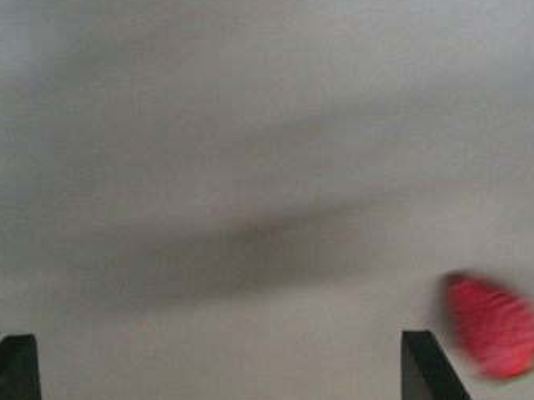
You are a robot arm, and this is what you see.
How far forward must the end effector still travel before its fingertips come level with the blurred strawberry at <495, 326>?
39 mm.
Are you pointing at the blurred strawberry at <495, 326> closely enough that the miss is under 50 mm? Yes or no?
No.
